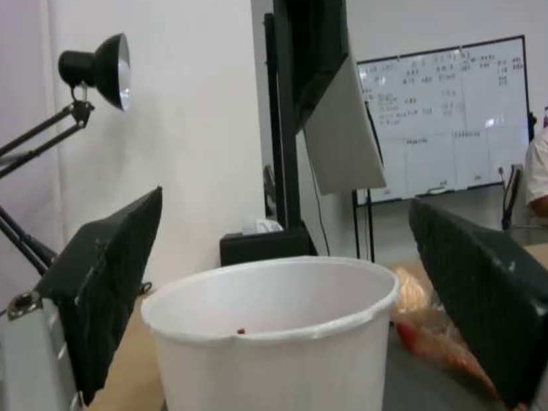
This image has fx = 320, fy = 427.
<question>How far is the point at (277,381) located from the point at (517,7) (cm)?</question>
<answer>379.3 centimeters.</answer>
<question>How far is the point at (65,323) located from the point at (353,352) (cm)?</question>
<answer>19.6 centimeters.</answer>
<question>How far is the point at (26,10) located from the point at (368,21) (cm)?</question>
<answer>276.6 centimeters.</answer>
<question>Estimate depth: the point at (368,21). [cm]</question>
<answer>294.7 centimeters.</answer>
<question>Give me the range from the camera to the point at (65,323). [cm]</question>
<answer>7.5 centimeters.</answer>
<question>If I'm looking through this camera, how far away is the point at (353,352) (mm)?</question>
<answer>228 millimeters.</answer>
